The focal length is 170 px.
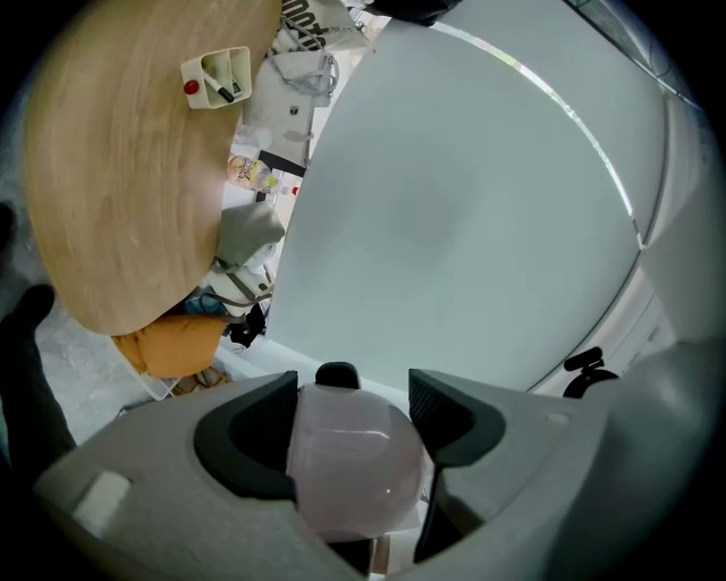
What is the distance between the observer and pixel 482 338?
0.745 meters

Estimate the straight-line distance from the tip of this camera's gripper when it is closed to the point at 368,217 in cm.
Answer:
57.7

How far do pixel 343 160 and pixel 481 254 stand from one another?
62.9 centimetres

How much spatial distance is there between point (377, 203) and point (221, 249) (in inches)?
22.76

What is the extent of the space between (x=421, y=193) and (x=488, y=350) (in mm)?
855

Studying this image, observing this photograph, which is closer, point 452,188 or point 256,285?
point 452,188

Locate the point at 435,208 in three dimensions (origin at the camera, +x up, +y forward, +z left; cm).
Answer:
(28.7, 54.8, -26.6)

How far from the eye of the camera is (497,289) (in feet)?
2.082

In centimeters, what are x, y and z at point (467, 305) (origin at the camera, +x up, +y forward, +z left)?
(-7.7, 68.4, -47.8)

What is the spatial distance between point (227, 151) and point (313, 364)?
106.0cm

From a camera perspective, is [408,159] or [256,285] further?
[256,285]

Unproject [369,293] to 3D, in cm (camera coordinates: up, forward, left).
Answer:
(-2.0, 72.0, -3.8)

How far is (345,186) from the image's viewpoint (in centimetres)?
55.7

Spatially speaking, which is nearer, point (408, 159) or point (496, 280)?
point (408, 159)

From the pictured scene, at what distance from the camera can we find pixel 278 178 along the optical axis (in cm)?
47.8

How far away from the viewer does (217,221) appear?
0.458m

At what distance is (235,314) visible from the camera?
0.643 m

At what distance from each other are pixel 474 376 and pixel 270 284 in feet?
4.121

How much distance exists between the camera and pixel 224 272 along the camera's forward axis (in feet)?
1.906

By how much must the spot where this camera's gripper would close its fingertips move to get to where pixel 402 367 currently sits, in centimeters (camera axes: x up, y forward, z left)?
(-38.3, 77.4, -22.4)

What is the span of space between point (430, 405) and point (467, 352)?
0.946 m

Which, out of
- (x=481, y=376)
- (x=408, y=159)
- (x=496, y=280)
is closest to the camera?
(x=408, y=159)

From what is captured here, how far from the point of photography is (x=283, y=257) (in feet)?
2.301

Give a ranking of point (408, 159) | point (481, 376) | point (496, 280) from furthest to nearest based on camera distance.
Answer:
1. point (481, 376)
2. point (496, 280)
3. point (408, 159)

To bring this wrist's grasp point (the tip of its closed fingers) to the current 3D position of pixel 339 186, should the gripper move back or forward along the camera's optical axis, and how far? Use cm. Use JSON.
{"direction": "forward", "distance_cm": 44.9}

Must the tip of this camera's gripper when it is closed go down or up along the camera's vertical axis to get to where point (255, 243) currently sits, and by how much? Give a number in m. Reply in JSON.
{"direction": "up", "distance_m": 0.213}

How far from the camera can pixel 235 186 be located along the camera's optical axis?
0.505 m
